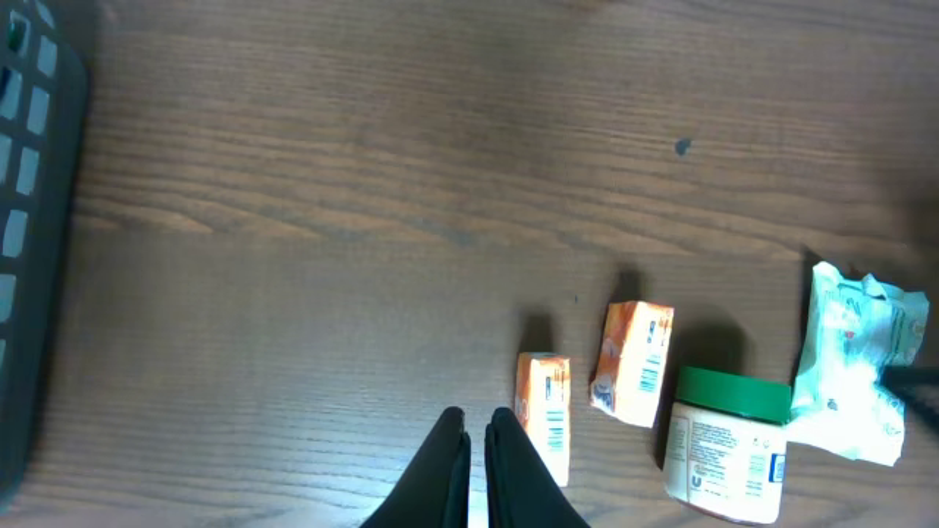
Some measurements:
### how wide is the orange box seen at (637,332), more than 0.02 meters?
Yes

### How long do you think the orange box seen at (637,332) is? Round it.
About 0.07 meters.

